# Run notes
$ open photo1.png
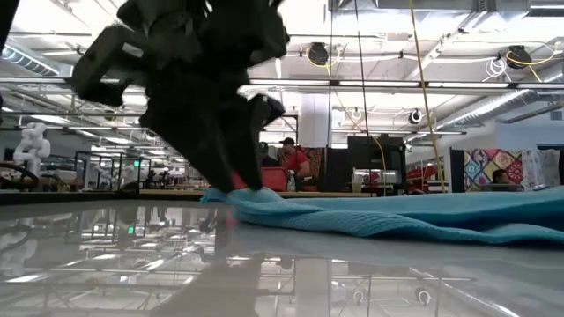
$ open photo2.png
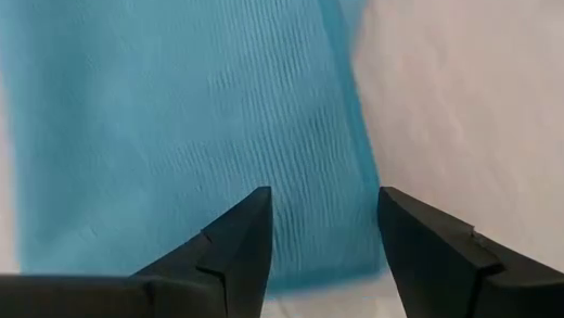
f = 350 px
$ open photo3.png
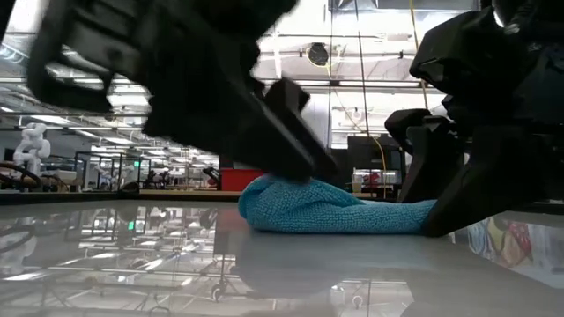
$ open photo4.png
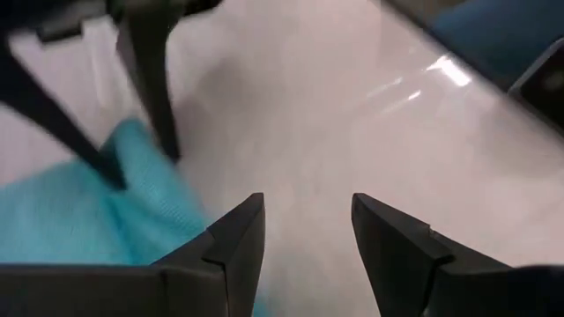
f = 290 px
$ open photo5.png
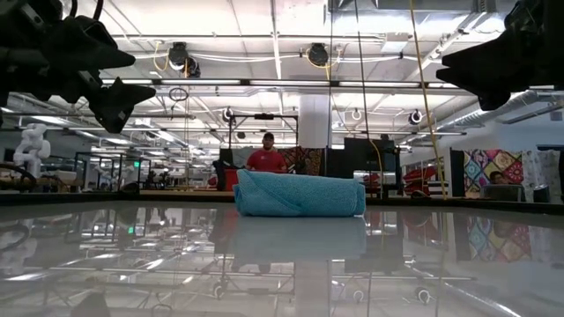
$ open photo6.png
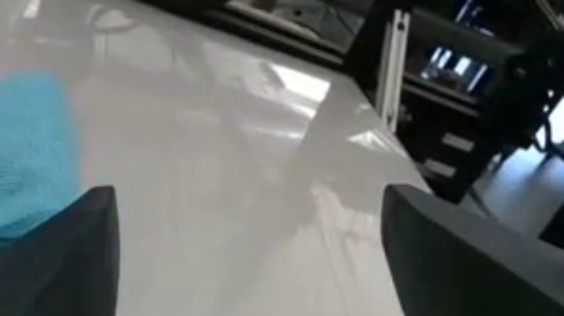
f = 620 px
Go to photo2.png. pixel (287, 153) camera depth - 141 millimeters
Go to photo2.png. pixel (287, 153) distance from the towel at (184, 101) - 48 millimeters
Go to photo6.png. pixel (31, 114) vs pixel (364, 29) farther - Pixel (364, 29)
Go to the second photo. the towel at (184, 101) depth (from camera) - 147 millimeters
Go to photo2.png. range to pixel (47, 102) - 152 millimeters
